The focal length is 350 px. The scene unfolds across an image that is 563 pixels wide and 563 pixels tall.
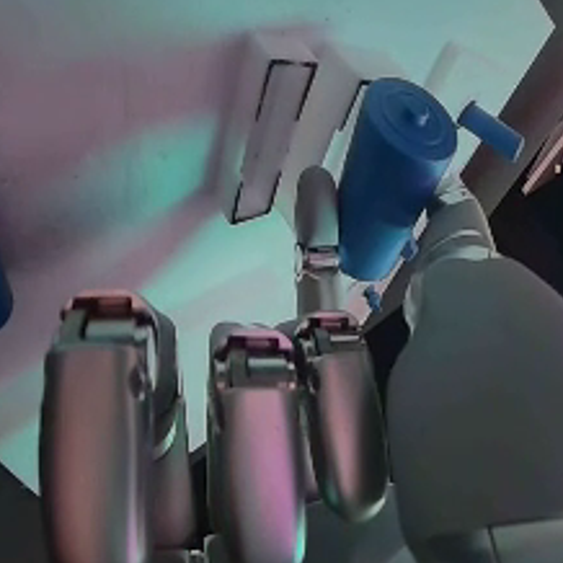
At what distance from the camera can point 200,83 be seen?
3.86 inches

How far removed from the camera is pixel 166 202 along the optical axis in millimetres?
121

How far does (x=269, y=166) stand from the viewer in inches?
4.86

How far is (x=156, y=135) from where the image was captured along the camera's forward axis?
0.101m

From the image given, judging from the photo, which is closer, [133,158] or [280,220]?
[133,158]

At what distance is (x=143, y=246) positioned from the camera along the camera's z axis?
0.127 metres

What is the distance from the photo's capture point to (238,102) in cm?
10.6

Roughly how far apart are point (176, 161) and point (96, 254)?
0.122 ft

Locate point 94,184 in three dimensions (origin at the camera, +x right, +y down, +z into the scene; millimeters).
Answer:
(-57, -22, 98)

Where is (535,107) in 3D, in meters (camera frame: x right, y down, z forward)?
(0.301, -0.179, 0.328)

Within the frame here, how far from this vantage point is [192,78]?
0.313 feet

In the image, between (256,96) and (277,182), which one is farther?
(277,182)

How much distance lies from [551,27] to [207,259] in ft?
0.992

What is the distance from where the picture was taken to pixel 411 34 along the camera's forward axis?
13.1cm

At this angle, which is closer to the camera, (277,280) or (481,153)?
(277,280)

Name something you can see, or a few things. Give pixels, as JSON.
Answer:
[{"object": "blue peg", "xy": [391, 174]}]

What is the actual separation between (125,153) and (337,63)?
0.068 meters
